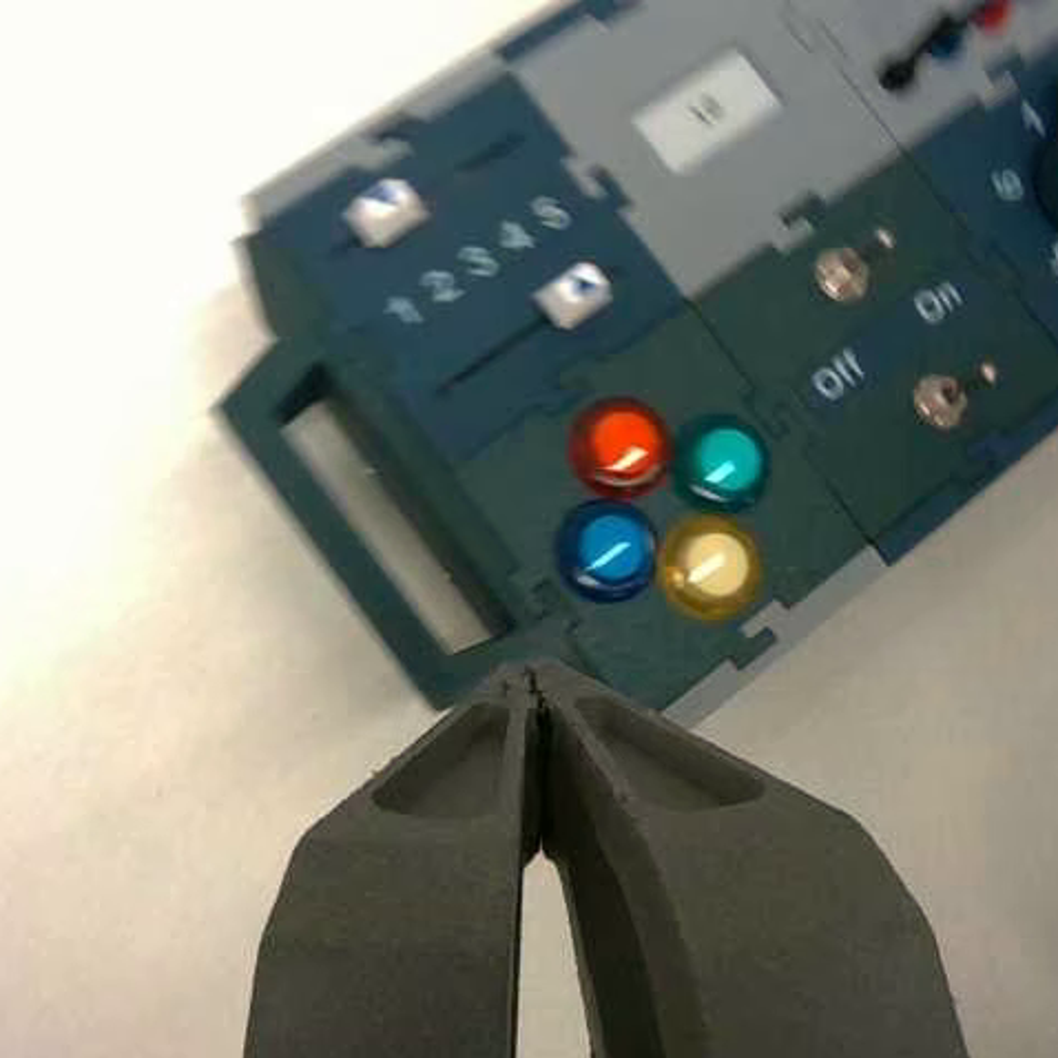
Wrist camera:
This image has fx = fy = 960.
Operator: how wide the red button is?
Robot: 3.0 cm.
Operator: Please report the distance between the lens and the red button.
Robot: 30.1 cm.
